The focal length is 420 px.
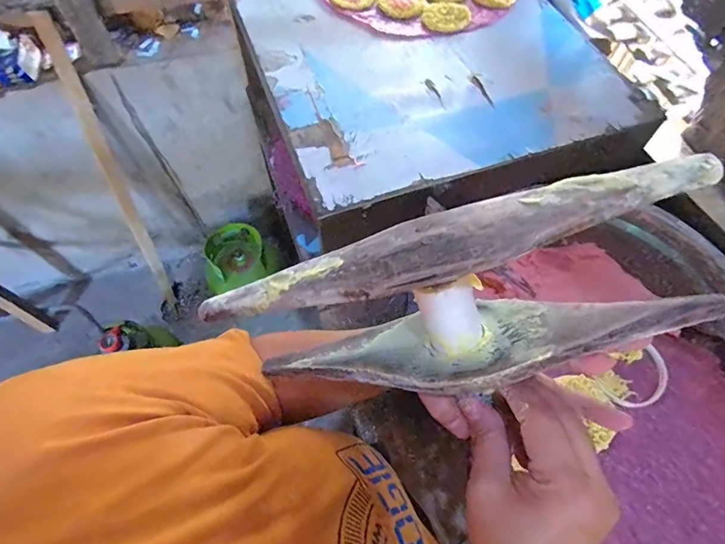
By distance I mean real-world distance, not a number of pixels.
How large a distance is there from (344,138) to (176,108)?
0.727 metres

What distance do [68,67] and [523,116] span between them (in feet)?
3.207

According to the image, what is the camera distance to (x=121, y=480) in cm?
19.3

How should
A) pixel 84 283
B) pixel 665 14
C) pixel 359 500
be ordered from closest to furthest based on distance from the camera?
pixel 359 500
pixel 665 14
pixel 84 283

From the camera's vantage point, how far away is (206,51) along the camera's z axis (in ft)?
3.283

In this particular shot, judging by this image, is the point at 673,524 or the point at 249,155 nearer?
the point at 673,524

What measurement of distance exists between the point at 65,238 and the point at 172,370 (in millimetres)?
1386

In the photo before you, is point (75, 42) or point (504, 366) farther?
point (75, 42)

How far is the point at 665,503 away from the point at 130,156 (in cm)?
134.6

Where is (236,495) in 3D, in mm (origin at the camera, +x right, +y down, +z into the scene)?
(-67, 119, 222)

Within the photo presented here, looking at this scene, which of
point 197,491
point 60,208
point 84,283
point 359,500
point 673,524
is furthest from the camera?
point 84,283

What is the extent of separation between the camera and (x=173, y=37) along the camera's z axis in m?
1.021

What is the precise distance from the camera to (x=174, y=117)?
1.095 m

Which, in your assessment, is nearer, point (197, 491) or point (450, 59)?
point (197, 491)

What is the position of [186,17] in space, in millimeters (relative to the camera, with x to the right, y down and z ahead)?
(-434, -627, 1026)

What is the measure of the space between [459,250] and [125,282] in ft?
5.647

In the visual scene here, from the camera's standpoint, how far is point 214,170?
1.254 meters

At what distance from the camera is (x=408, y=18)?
697 millimetres

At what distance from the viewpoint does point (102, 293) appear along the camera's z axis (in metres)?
1.632

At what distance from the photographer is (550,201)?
19.9 cm

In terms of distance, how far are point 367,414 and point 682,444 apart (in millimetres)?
378

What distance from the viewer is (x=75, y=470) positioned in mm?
182

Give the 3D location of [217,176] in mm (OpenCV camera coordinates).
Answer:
(-447, -295, 1283)
